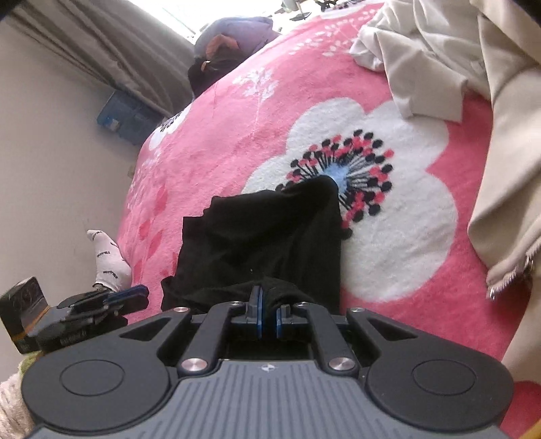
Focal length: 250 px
(1) What's the range from the camera to the black garment at <263, 237> in m? Leave out the unit.
Solution: 0.220
(2) Verify: the surface at <99, 104> has smaller depth from the camera than the white sock at <108, 259>.
Solution: No
(3) Is the distance from the camera to the surface at <142, 262> greater than the distance to the surface at <306, 209>?
Solution: Yes
(4) Along the viewing direction, how far away is the surface at <372, 237> in m? Leave out the unit.
Solution: 0.180
(5) Say which is nearer to the lens: the surface at <142, 104> or the surface at <224, 115>.
Solution: surface at <224, 115>
(6) From where this photo was taken, how far away is the surface at <125, 71> in m? Leave out the unit.
Solution: 1.070
(7) how far between the black garment at <263, 237> and the white sock at <108, 259>
[m] Leave out the unit.
Solution: 0.445
